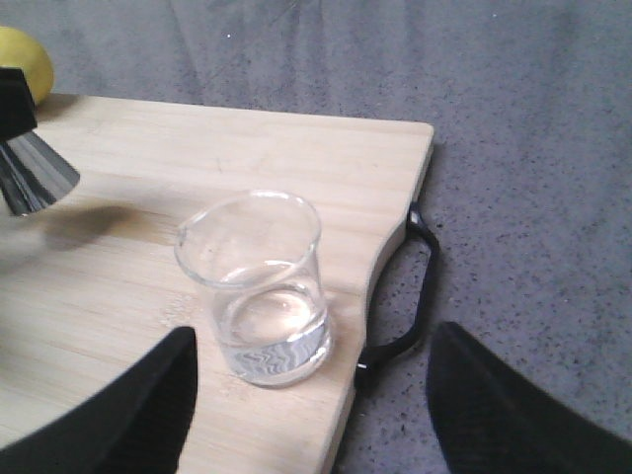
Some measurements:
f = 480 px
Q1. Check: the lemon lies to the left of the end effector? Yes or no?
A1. Yes

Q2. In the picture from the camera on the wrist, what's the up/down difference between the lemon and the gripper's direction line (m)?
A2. Up by 0.065 meters

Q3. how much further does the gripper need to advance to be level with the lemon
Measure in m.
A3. 0.282 meters

